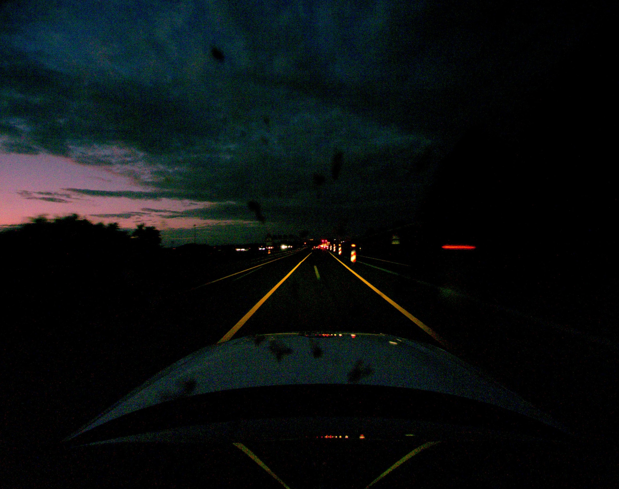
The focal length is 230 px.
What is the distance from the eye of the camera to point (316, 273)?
12.1m

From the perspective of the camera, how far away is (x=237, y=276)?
11446 mm

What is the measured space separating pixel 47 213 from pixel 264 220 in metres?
39.7

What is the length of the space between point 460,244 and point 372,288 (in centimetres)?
1536

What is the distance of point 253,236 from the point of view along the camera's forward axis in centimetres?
2738

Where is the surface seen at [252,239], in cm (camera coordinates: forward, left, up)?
(2735, 725, 44)

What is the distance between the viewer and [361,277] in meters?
10.4

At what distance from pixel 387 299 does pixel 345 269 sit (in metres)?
7.23

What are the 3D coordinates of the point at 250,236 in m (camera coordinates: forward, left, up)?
(27.24, 7.42, 0.83)

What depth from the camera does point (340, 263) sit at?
18.2 meters

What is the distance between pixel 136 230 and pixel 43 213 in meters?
19.2

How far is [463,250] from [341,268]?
10888 millimetres

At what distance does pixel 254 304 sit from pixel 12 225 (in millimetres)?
41513

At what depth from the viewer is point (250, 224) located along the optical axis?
89.0ft

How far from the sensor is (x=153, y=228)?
57.2 meters

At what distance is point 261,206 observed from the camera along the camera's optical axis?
2743 centimetres

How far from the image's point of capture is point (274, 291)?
7.52m

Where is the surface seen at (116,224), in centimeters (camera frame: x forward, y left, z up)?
(5574, 4752, 447)
